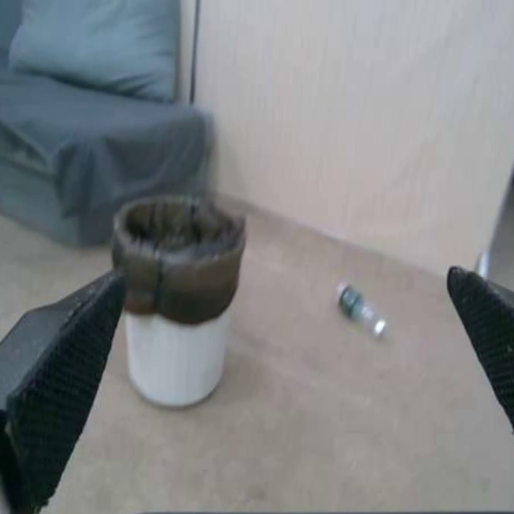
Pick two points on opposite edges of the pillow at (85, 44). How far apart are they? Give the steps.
Actual span ~ 64.5 cm
Edge pixels: (13, 39), (176, 51)
Span in the image = sqrt((176 - 13)**2 + (51 - 39)**2) = 163 px
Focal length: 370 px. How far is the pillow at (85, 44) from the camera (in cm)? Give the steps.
Depth = focal length * actual span / span in the image = 370 * 64.5 / 163 = 146.4 cm
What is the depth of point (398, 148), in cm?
140.9
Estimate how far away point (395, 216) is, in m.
1.482
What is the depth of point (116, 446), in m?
0.583
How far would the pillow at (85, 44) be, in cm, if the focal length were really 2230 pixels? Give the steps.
Depth = focal length * actual span / span in the image = 2230 * 64.5 / 163 = 882.4 cm
